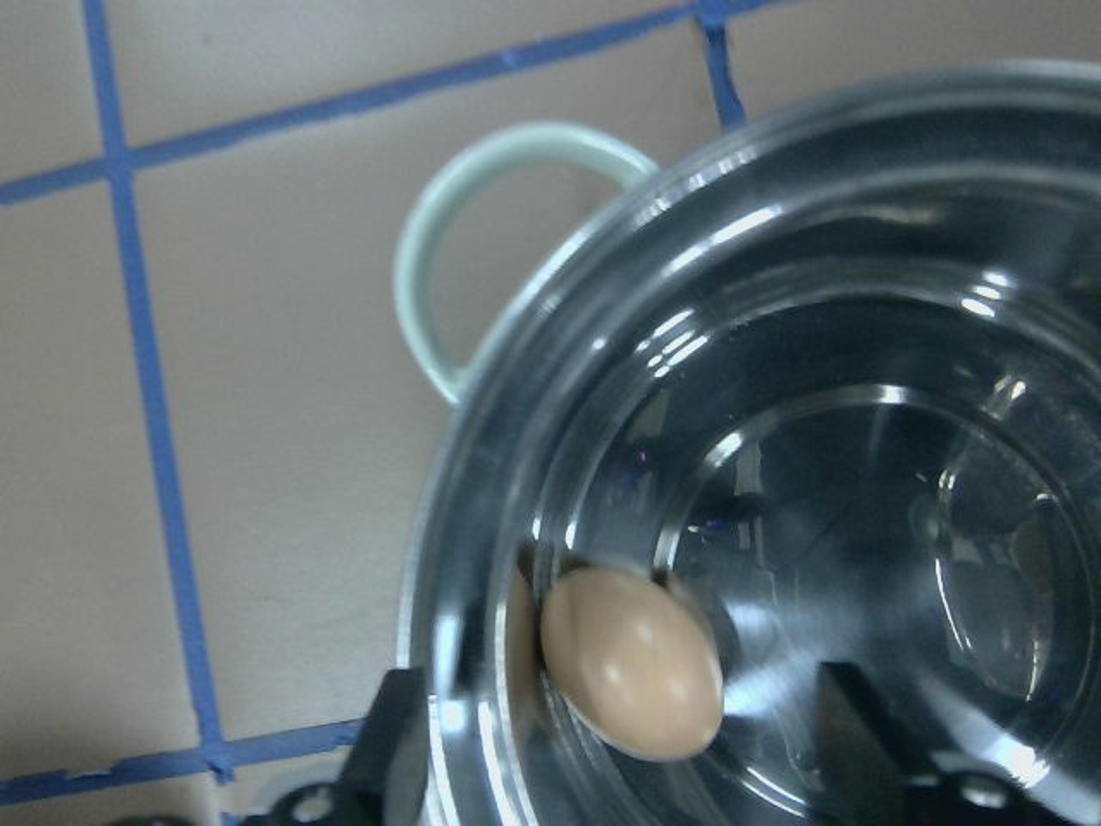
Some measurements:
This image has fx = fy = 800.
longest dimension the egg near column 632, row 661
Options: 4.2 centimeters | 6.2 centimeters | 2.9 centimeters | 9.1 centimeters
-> 6.2 centimeters
